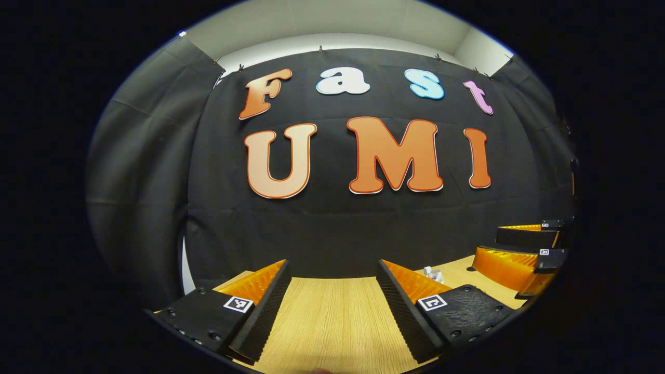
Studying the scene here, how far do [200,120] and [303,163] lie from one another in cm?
73.1

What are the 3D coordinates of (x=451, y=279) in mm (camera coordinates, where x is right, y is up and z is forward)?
(537, -461, 495)

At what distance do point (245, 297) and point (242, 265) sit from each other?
730 millimetres

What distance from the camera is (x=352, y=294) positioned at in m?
0.548

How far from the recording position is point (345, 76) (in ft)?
1.923

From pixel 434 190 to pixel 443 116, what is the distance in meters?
0.421

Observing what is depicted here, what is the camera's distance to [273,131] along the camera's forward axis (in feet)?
2.004

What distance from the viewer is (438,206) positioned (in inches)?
21.63

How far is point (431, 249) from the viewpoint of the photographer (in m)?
0.555

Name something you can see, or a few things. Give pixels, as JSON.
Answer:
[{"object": "table", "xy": [332, 322]}]

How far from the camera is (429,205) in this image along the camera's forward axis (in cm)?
55.0

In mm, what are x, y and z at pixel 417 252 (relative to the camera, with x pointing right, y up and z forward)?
(342, -286, 559)

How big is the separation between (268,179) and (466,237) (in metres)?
0.919

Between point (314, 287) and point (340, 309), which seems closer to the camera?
point (340, 309)

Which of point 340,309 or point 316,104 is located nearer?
point 340,309

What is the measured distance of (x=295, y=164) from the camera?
585mm

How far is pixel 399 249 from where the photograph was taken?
562 mm
